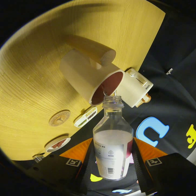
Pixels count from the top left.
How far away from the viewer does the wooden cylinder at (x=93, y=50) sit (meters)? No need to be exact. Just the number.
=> 0.08
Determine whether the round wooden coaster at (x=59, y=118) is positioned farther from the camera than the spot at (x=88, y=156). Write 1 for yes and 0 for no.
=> 1
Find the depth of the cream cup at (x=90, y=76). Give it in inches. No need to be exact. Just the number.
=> 4
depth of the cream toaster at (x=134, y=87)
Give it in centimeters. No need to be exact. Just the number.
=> 40
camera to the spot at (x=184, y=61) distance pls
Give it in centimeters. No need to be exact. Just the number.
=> 54
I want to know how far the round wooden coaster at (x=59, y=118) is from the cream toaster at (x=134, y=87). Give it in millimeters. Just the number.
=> 359
